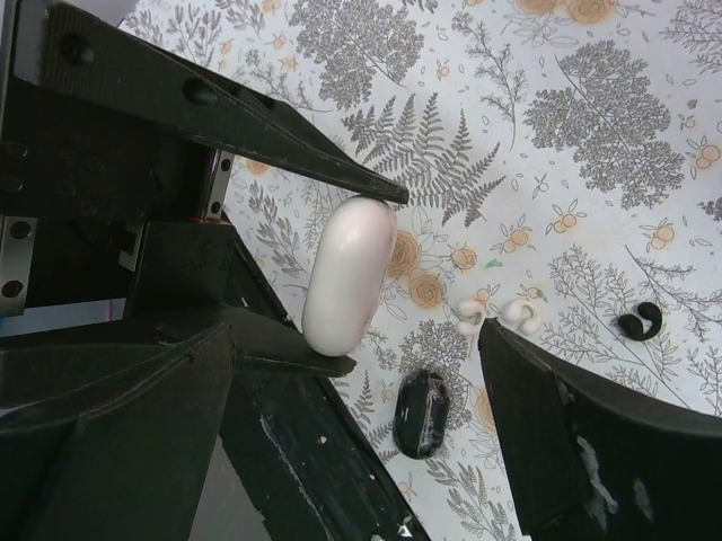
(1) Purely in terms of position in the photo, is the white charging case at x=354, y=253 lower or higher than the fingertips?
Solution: Higher.
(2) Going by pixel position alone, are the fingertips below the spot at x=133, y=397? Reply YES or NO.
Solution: NO.
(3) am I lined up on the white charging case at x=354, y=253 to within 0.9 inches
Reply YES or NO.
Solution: YES.
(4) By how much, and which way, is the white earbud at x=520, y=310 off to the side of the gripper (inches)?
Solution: 4.6 inches right.
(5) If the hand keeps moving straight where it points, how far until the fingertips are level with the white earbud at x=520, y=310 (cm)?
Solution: 10.6 centimetres.
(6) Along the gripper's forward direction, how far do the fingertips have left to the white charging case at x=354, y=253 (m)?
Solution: 0.025 metres.
